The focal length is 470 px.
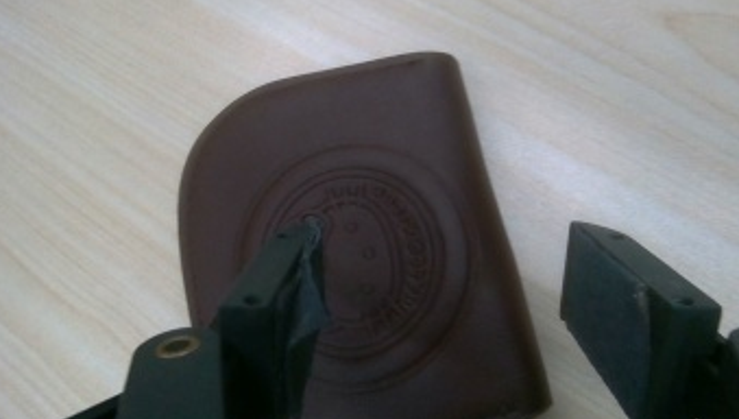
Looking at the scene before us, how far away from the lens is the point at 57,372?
0.17 metres

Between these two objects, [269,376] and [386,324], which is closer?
[269,376]

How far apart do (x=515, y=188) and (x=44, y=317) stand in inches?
6.79

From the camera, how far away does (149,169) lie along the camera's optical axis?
178mm

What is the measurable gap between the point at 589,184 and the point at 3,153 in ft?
0.72

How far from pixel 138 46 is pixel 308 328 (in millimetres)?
158

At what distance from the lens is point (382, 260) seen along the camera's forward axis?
0.357 feet

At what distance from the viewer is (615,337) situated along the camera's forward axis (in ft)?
0.26

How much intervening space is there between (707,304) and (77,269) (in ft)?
0.63

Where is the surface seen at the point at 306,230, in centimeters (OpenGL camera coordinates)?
(-1.2, -0.4, -9.6)

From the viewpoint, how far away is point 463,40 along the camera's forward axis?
0.16m

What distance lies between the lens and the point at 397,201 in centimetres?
11.1

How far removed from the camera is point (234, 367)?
0.07m

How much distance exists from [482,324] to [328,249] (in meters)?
0.04

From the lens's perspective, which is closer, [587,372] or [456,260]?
[456,260]

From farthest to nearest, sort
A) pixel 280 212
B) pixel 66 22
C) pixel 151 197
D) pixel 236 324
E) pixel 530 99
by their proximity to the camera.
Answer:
1. pixel 66 22
2. pixel 151 197
3. pixel 530 99
4. pixel 280 212
5. pixel 236 324

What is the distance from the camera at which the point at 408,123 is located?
0.12m

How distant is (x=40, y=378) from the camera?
0.17 metres

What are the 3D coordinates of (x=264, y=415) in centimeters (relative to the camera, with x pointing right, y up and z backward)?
(-1.5, -3.0, -7.0)

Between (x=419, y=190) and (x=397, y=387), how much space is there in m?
0.04

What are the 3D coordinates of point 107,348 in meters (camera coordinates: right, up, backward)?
(-0.091, -0.048, -0.168)

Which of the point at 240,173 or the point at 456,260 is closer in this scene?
the point at 456,260

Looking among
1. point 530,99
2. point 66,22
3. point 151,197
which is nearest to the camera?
point 530,99
